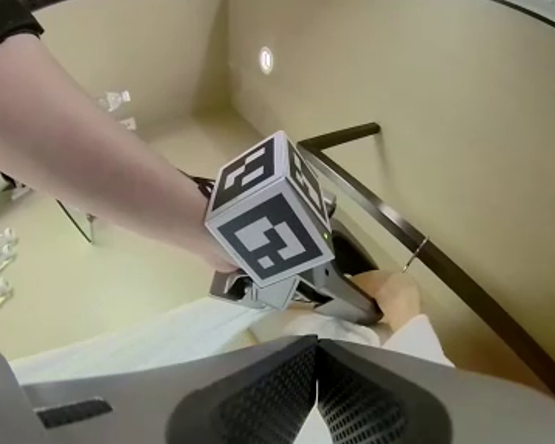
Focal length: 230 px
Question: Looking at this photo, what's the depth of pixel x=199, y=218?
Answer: 17.9 centimeters

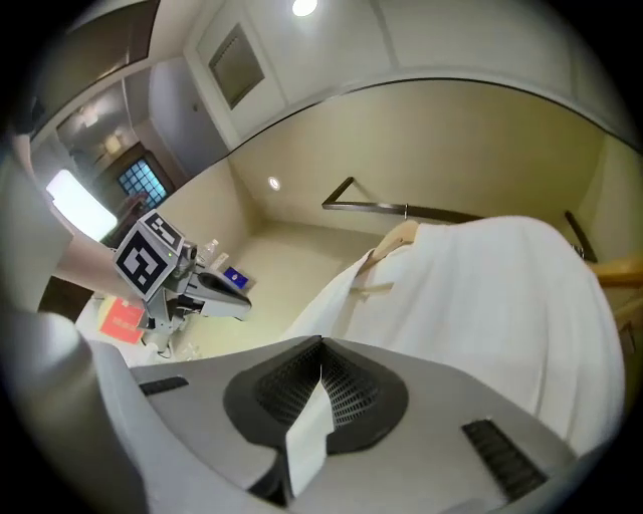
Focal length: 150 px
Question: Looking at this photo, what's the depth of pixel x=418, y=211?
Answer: 30.5 centimeters

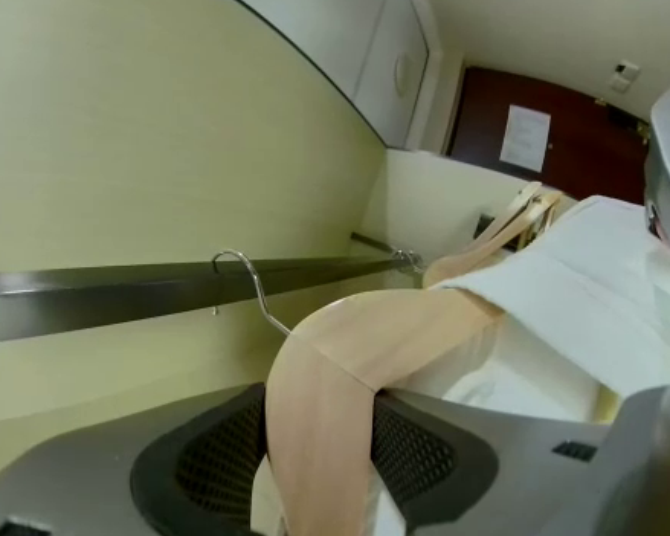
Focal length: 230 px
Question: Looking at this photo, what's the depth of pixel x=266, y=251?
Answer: 40.1 centimeters

